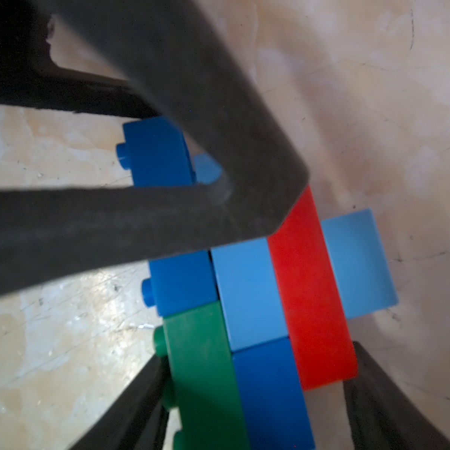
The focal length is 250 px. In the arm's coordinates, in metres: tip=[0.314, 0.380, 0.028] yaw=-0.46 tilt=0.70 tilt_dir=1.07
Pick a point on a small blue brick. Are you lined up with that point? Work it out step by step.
Small blue brick: at (265, 366)
Where the gripper would land if lowered straight down: (257, 365)
Offset right in the image: about 0.001 m
Offset up in the image: about 0.004 m
Image right, in the arm's axes = (cos(yaw), sin(yaw)) = (cos(-0.46), sin(-0.46)) = (0.896, -0.444)
Image up, in the arm's axes = (-sin(yaw), cos(yaw)) = (0.444, 0.896)
Move = offset right * image right + offset up * image up = 0.001 * (0.896, -0.444) + 0.004 * (0.444, 0.896) = (0.003, 0.003) m
Goal = tip + move = (0.314, 0.380) + (0.003, 0.003) = (0.317, 0.383) m
Length of the move = sqrt(0.003^2 + 0.003^2) = 0.004 m
Lined up (within 0.02 m)? 0.004 < 0.02, so yes
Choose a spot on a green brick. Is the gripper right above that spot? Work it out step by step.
Green brick: at (197, 342)
Where the gripper would land if lowered straight down: (257, 365)
Offset right in the image: about -0.021 m
Offset up in the image: about 0.010 m
Image right, in the arm's axes = (cos(yaw), sin(yaw)) = (cos(-0.46), sin(-0.46)) = (0.896, -0.444)
Image up, in the arm's axes = (-sin(yaw), cos(yaw)) = (0.444, 0.896)
Move = offset right * image right + offset up * image up = -0.021 * (0.896, -0.444) + 0.010 * (0.444, 0.896) = (-0.014, 0.018) m
Goal = tip + move = (0.314, 0.380) + (-0.014, 0.018) = (0.300, 0.398) m
Length of the move = sqrt((-0.014)^2 + 0.018^2) = 0.023 m
Lined up (within 0.02 m)? 0.023 >= 0.02, so no
